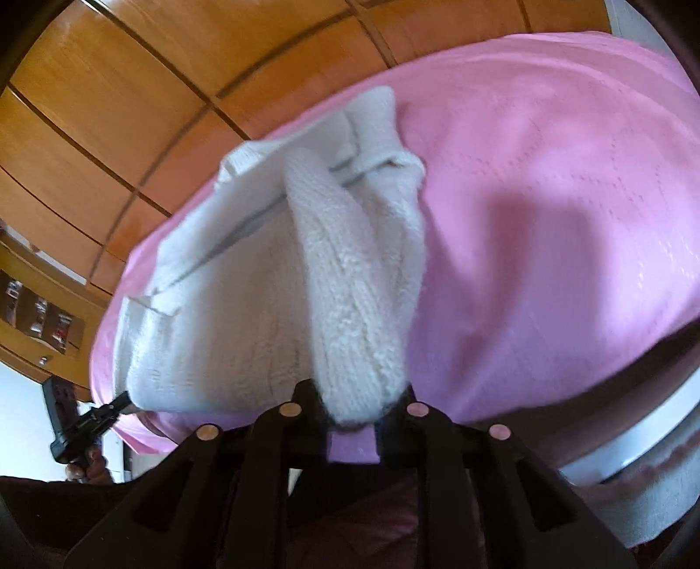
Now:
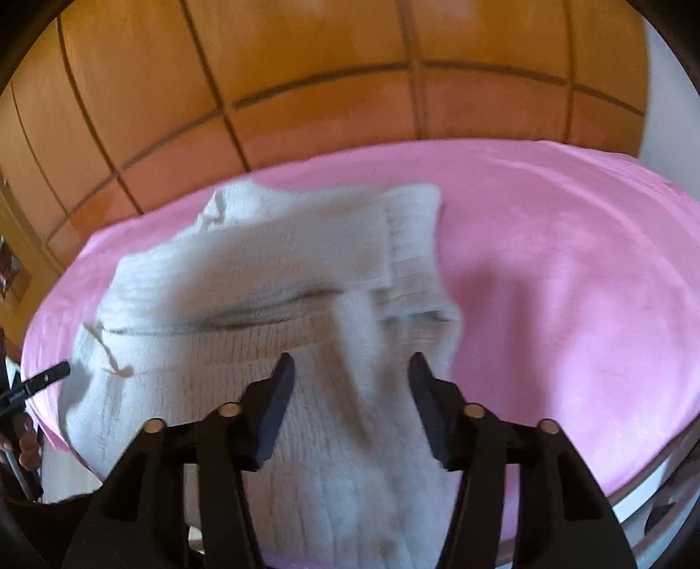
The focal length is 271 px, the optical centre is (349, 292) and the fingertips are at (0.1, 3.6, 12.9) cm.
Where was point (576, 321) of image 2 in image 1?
[542, 141]
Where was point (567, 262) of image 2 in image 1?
[527, 106]
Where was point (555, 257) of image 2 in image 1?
[513, 104]
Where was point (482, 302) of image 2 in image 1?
[444, 149]
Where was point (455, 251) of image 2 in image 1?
[416, 125]
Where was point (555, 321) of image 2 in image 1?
[518, 145]
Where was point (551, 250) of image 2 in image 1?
[509, 101]
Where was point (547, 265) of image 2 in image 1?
[505, 111]
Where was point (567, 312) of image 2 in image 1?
[530, 138]
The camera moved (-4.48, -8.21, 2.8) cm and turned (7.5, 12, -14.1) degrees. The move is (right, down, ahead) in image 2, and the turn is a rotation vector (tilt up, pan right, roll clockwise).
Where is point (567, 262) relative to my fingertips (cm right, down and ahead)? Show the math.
Same point in image 1: (527, 106)
Lens distortion: too large to triangulate
Estimated depth ≈ 19.1 cm
Right of the camera ≈ 20.3 cm
Down from the camera ≈ -2.8 cm
Offset = (right, down, depth) - fingertips = (20.3, -2.8, 19.1) - (0.1, 3.6, 12.9) = (20.2, -6.4, 6.2) cm
Is that point where the fingertips would close? no
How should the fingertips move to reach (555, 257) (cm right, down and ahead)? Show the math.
Same point in image 1: (513, 104)
Lens distortion: too large to triangulate
Estimated depth ≈ 19.9 cm
Right of the camera ≈ 19.4 cm
Down from the camera ≈ -3.3 cm
Offset = (right, down, depth) - fingertips = (19.4, -3.3, 19.9) - (0.1, 3.6, 12.9) = (19.3, -6.9, 7.0) cm
Is that point where the fingertips would close? no
